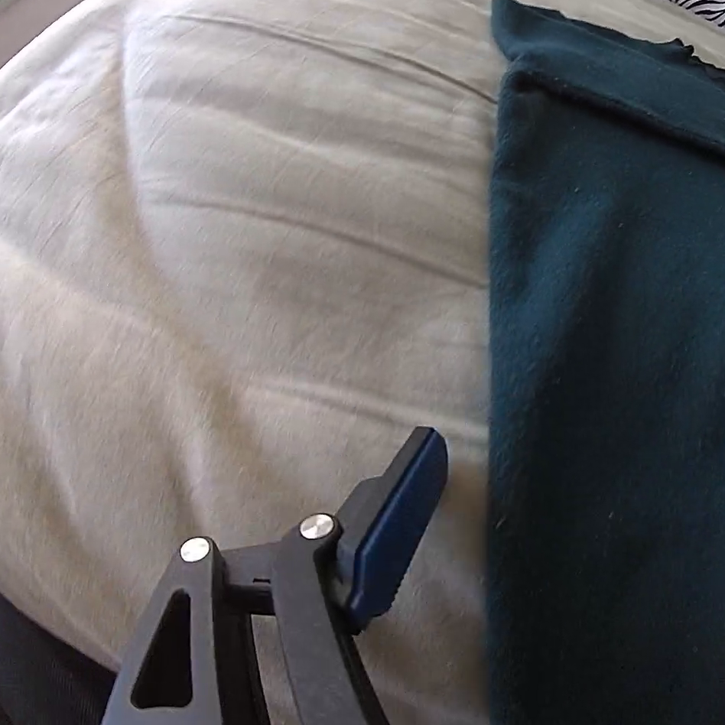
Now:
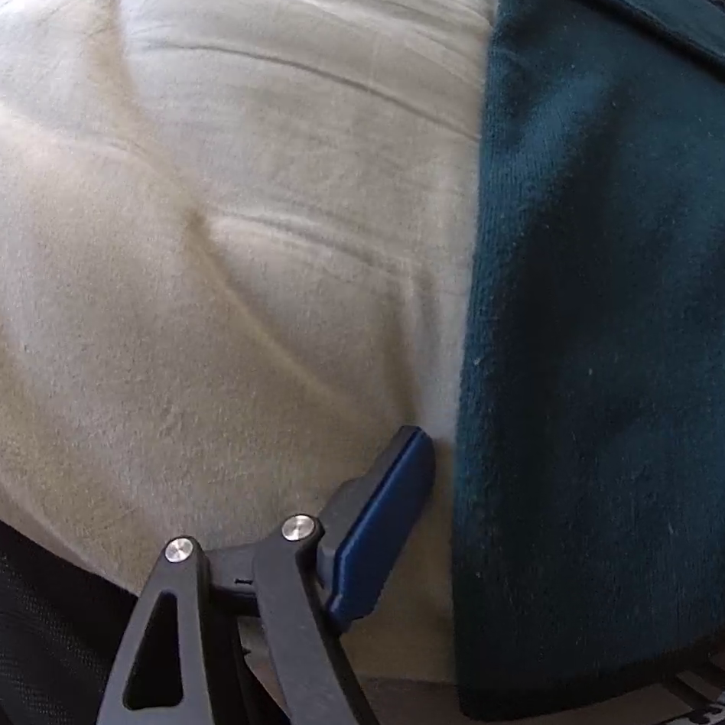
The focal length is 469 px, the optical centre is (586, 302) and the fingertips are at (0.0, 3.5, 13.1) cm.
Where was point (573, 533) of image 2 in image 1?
[601, 665]
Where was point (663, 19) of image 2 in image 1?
[664, 115]
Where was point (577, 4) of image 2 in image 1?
[576, 113]
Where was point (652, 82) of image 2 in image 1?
[658, 190]
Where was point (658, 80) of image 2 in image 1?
[664, 185]
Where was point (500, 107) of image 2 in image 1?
[505, 250]
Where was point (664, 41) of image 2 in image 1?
[667, 139]
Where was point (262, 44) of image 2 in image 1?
[266, 202]
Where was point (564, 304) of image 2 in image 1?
[579, 456]
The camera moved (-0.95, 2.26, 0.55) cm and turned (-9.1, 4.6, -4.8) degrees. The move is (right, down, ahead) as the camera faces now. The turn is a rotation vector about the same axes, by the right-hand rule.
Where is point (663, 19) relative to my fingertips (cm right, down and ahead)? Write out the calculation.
Match in image 1: (664, 115)
Lens distortion: too large to triangulate
Estimated depth ~ 26.6 cm
Right of the camera ~ 5.1 cm
Down from the camera ~ -18.7 cm
Offset = (right, down, depth) - fingertips = (5.1, -18.7, 26.6) - (0.0, 3.5, 13.1) = (5.1, -22.2, 13.5) cm
Would the fingertips close on that exact spot? no
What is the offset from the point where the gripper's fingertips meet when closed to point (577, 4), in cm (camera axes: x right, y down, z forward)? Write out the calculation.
Match in image 1: (576, 113)
Lens distortion: too large to triangulate
Estimated depth ~ 23.2 cm
Right of the camera ~ -0.5 cm
Down from the camera ~ -17.3 cm
Offset = (right, down, depth) - fingertips = (-0.5, -17.3, 23.2) - (0.0, 3.5, 13.1) = (-0.5, -20.8, 10.1) cm
Would the fingertips close on that exact spot? no
